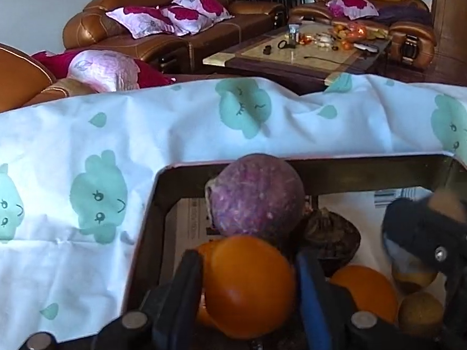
Input: Let's figure out how wide the orange at <249, 280> is.
Output: 3 cm.
Input: What's the depth of the orange at <249, 280> in this frame?
a: 10 cm
b: 16 cm
Output: a
Input: How far back from the lens is the purple-brown fruit at <255, 196>?
a: 7 cm
b: 34 cm
c: 15 cm
Output: c
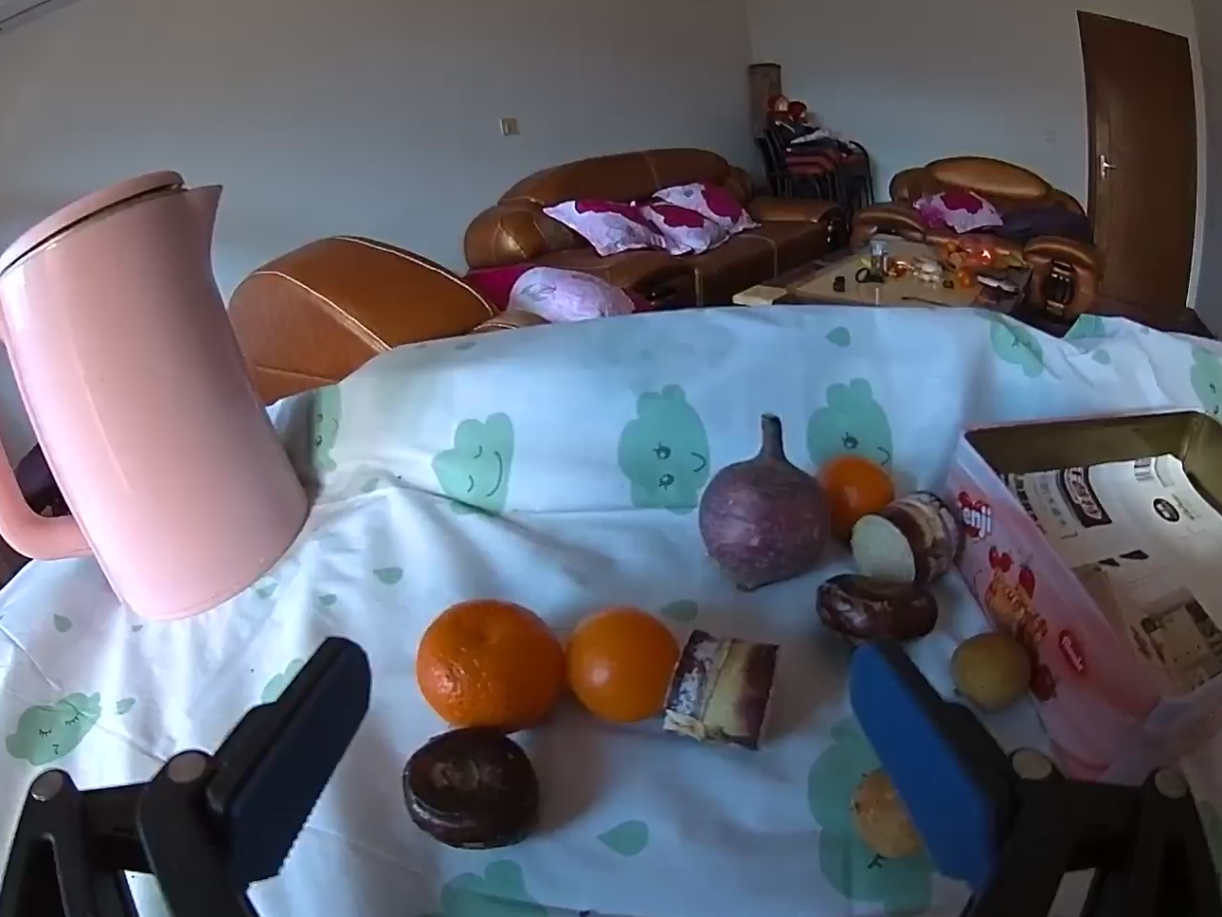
Input: Let's figure out how wide the purple beet at <763, 515> is.
a: 5 cm
b: 8 cm
c: 3 cm
Output: a
Input: What's the depth of the pink kettle at <185, 494> in this frame?
a: 23 cm
b: 83 cm
c: 44 cm
Output: a
Input: How far back from the lens is the purple beet at <763, 515>?
a: 20 cm
b: 7 cm
c: 12 cm
d: 4 cm
Output: a
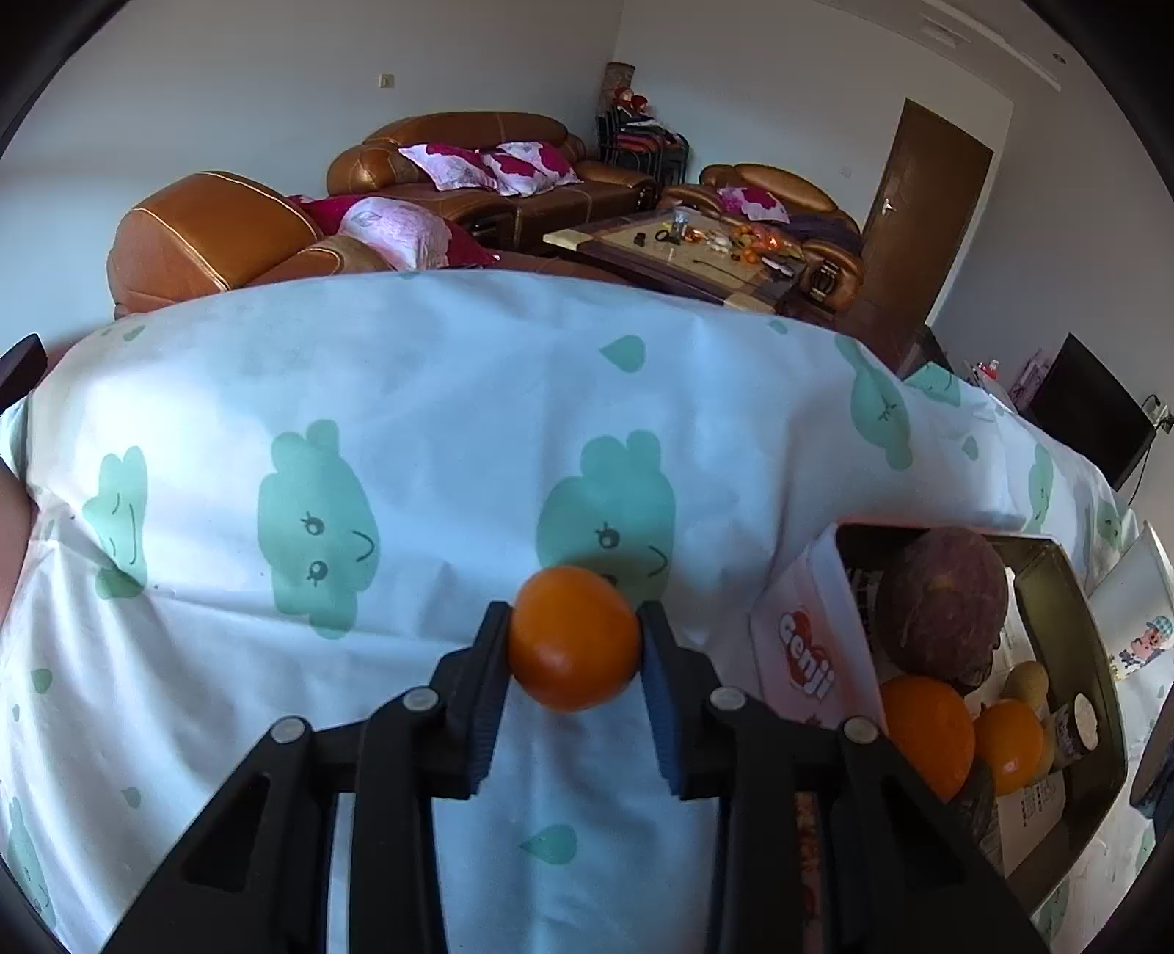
Input: What's the depth of the box at <813, 657> in this frame?
a: 5 cm
b: 10 cm
c: 7 cm
Output: b
Input: How far back from the lens is the orange at <572, 627>?
a: 10 cm
b: 21 cm
Output: a
